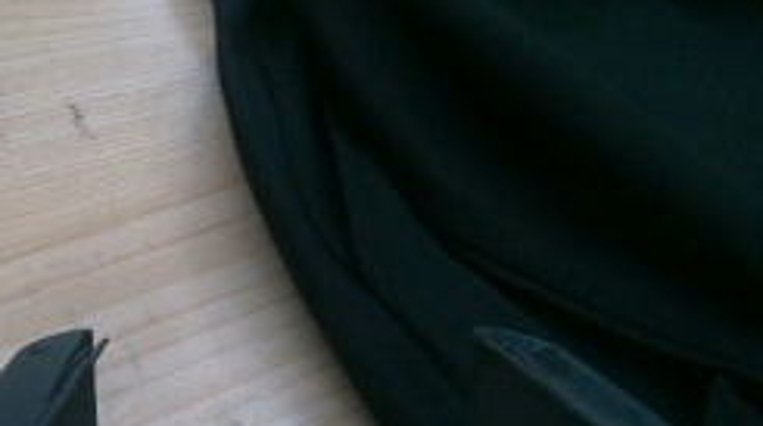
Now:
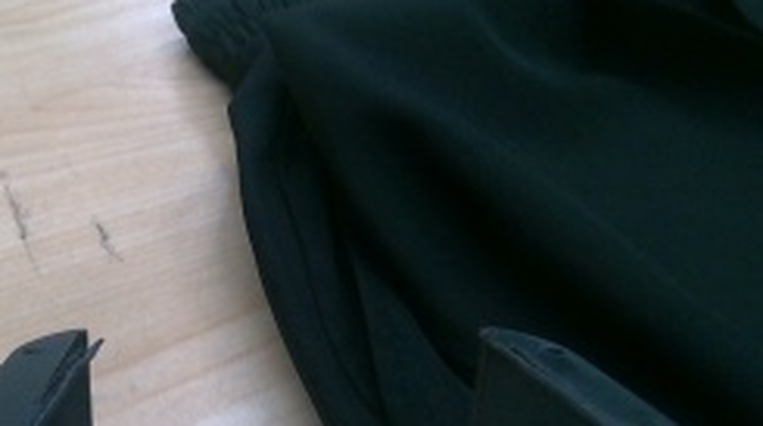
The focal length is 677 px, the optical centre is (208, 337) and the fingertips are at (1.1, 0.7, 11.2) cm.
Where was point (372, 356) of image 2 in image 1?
[349, 220]
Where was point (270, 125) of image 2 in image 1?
out of view
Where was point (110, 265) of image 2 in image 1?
[82, 142]
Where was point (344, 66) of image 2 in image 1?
out of view
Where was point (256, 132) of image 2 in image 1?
[236, 1]
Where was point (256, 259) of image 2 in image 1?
[237, 146]
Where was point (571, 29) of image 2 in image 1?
out of view
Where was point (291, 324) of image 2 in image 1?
[273, 205]
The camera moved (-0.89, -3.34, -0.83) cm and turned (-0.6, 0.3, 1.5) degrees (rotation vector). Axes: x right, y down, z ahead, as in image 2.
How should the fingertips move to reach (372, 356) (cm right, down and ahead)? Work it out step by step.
In image 1: (349, 220)
Lens distortion: small
With the camera's turn undone = (349, 220) rotated by (0.6, -0.3, -1.5) degrees = (342, 209)
Shift in y = 209 - 356 = -147 px
Pixels from centre = 209 - 337 = -128 px
Depth = (focal length · move down - pixels from centre · move ahead) / shift = (677 · (-3.34) - (-128) · (-0.83)) / (-147) = (-2261.18 - 106.24) / (-147) = -2367.42 / (-147) = 16.1 cm
Right of the camera = (x - centre x) · depth / focal length = (372 - 208) · 16.1 / 677 = 3.9 cm
Down from the camera = (y - centre y) · depth / focal length = (356 - 337) · 16.1 / 677 = 0.5 cm
From the fingertips = (right, down, depth) - fingertips = (3.9, 0.5, 16.1) - (1.1, 0.7, 11.2) = (2.8, -0.2, 4.9) cm
Would the fingertips close on that exact spot? no
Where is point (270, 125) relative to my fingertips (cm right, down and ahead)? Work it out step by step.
In image 1: out of view, so can't triangulate
Estimated depth ≈ 18.1 cm
Right of the camera = (x - centre x) · depth / focal length = (270 - 208) · 18.1 / 677 = 1.7 cm
Down from the camera = (y - centre y) · depth / focal length = (125 - 337) · 18.1 / 677 = -5.7 cm
From the fingertips = (right, down, depth) - fingertips = (1.7, -5.7, 18.1) - (1.1, 0.7, 11.2) = (0.6, -6.4, 6.9) cm
Would the fingertips close on that exact spot? no
